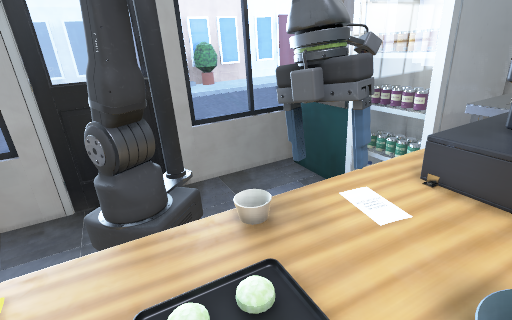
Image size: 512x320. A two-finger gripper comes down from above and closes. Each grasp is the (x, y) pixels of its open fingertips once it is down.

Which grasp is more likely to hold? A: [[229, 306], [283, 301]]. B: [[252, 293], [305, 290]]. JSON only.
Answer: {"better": "A", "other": "finger_hits_object"}

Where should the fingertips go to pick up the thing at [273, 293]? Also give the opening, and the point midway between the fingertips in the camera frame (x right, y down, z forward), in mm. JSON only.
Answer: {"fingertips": [[229, 304], [283, 298]], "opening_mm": 69, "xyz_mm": [1, 176, 357]}

